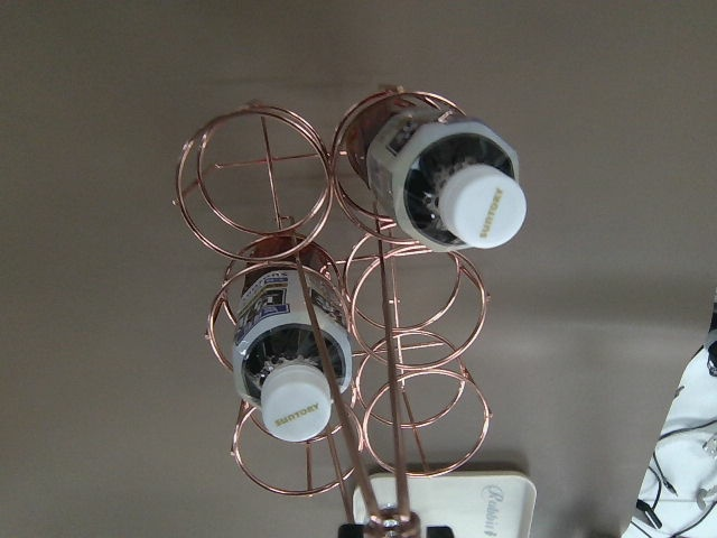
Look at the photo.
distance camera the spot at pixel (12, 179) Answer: The spot at pixel (12, 179) sits about 18.3 inches away.
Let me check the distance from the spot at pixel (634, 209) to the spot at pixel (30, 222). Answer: About 22.3 inches, straight-line.
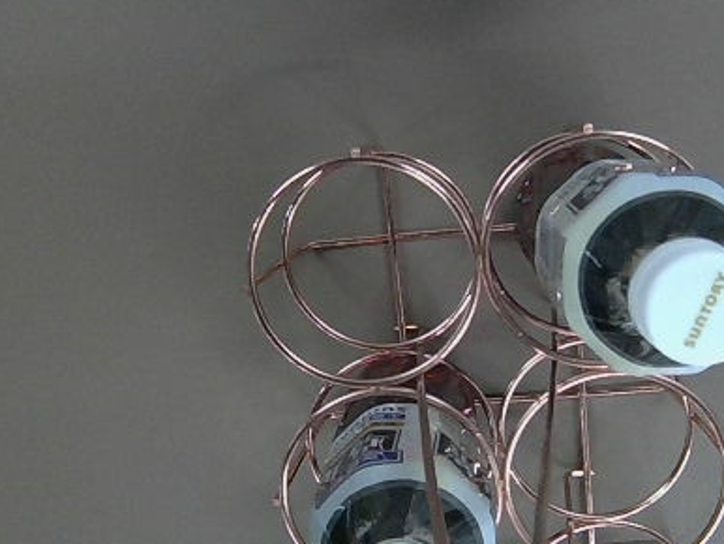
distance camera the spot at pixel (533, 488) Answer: The spot at pixel (533, 488) sits about 17.4 inches away.
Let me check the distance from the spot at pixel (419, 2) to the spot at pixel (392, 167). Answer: About 3.0 inches, straight-line.
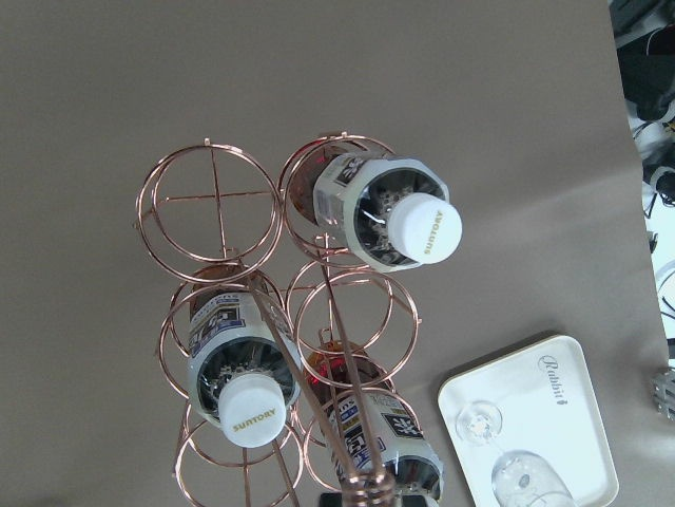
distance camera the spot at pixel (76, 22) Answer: The spot at pixel (76, 22) sits about 21.7 inches away.
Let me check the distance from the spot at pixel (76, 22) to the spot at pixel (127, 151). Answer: About 5.9 inches, straight-line.
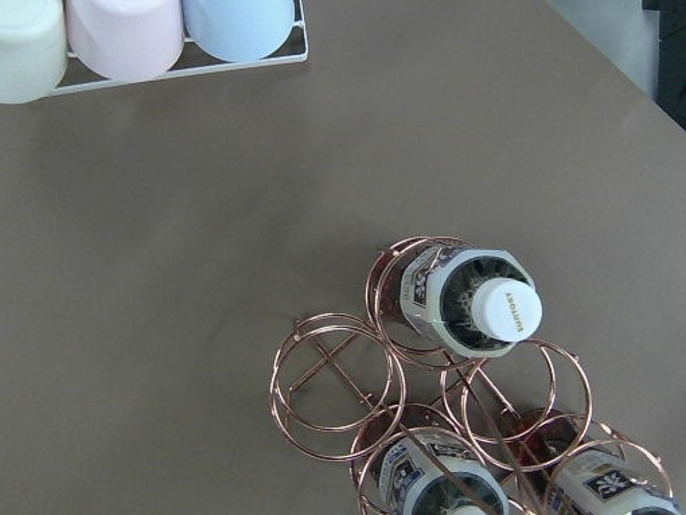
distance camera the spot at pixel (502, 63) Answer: The spot at pixel (502, 63) sits about 20.8 inches away.
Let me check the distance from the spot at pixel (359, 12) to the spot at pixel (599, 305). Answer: About 12.6 inches, straight-line.
